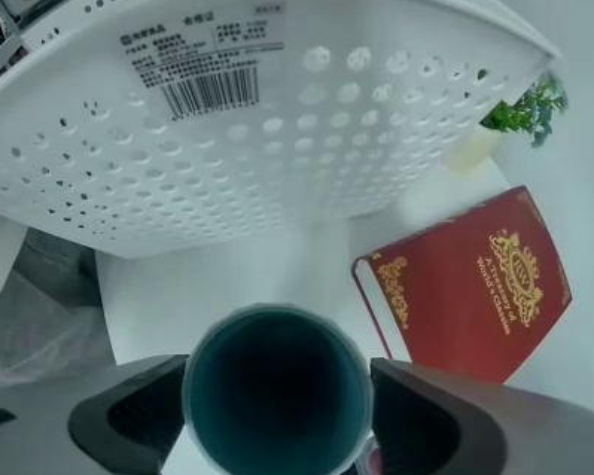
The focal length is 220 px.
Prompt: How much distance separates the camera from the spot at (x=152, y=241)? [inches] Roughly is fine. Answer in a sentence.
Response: From the lens, the spot at (x=152, y=241) is about 8 inches away.

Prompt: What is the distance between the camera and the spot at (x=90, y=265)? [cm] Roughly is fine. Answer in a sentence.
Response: The range from the camera to the spot at (x=90, y=265) is 23 centimeters.

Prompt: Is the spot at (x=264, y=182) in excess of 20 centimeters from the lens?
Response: no

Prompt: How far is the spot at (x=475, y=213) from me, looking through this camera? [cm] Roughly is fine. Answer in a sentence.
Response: The z-distance from the camera to the spot at (x=475, y=213) is 23 centimeters.

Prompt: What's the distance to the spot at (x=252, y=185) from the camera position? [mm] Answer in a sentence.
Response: The distance between the lens and the spot at (x=252, y=185) is 146 millimeters.

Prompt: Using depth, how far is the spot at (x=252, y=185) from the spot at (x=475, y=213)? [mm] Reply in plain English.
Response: Straight-line distance, the spot at (x=252, y=185) to the spot at (x=475, y=213): 251 millimeters.

